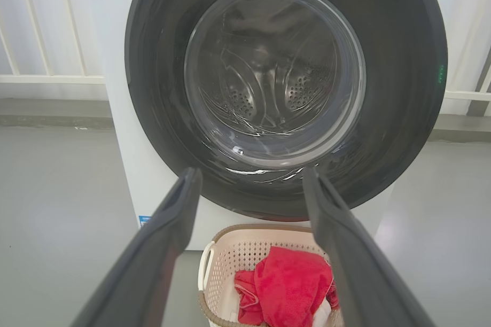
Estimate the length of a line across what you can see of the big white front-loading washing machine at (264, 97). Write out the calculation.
True size ~ 55.5 cm
Edge pixels: (109, 97), (442, 97)
Apparent size = 442 - 109 = 333 px
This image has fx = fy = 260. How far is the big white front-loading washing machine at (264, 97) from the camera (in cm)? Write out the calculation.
Depth = focal length * true size / apparent size = 260 * 55.5 / 333 = 43.3 cm
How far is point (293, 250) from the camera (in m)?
0.543
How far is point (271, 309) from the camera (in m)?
0.451
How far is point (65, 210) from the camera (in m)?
0.804
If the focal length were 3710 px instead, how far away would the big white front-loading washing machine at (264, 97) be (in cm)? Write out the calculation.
Depth = focal length * true size / apparent size = 3710 * 55.5 / 333 = 618.3 cm
